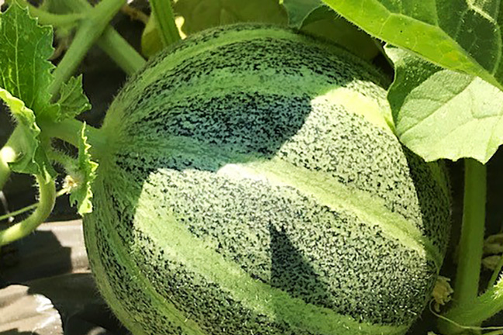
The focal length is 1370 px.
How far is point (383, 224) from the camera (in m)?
0.504
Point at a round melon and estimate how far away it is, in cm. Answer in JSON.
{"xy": [264, 211], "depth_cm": 48.9}
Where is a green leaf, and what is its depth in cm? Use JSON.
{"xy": [451, 112], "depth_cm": 51.0}
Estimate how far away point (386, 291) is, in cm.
51.0
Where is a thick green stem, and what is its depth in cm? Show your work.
Position in the image: (470, 233)
Opposite edges: (464, 306), (476, 162)
Apparent size = √((476 - 464)² + (306 - 162)²) = 144 px
True size ≈ 6.0 cm
Depth = focal length × true size / apparent size = 1370 × 6.0 / 144 = 57.1 cm
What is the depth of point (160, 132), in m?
0.500
